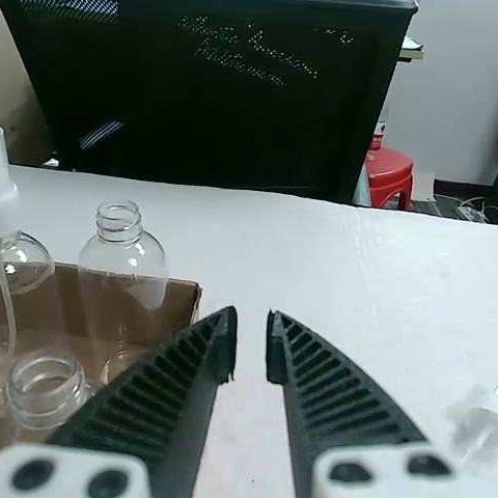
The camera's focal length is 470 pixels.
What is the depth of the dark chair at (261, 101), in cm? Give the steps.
Physical span ≈ 45.2 cm
Edge pixels: (39, 101), (383, 101)
Span in pixels = 383 − 39 = 344 px
Distance = focal length × physical span ÷ span in pixels = 470 × 45.2 ÷ 344 = 61.8 cm
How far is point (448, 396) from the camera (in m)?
0.30
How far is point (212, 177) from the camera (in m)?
0.68
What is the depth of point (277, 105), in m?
0.59
